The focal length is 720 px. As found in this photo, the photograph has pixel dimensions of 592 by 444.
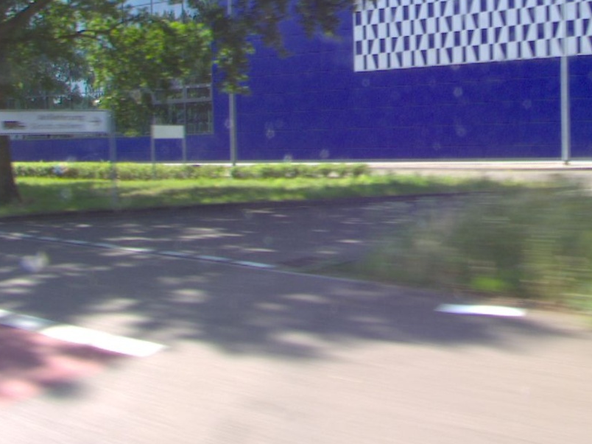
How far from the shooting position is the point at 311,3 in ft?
63.6

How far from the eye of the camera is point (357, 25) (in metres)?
38.2

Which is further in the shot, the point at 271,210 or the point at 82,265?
the point at 271,210

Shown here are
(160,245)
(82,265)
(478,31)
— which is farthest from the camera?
(478,31)

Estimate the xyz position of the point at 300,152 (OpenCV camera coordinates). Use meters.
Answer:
(0.31, -3.79, 41.19)

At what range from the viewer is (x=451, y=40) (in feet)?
115

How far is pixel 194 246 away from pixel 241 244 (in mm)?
601

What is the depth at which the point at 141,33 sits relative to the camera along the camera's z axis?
22.7 m

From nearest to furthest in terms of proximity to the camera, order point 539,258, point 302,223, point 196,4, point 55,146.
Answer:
1. point 539,258
2. point 302,223
3. point 196,4
4. point 55,146

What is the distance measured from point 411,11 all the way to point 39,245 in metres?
29.3

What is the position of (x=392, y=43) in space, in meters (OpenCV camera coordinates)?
(5.09, -8.95, 36.95)

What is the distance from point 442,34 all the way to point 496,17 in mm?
2988

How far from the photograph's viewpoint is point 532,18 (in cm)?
3241

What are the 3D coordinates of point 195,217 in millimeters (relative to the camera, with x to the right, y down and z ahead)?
(-1727, -94, 13235)

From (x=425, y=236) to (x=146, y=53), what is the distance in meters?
17.1

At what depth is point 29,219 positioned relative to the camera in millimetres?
13945

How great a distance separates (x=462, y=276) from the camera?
637cm

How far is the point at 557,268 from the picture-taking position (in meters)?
5.43

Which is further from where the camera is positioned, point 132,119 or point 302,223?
point 132,119

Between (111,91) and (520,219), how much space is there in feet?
60.6

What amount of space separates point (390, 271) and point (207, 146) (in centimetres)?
3920

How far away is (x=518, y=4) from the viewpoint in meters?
32.6

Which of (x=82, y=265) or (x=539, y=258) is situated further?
(x=82, y=265)
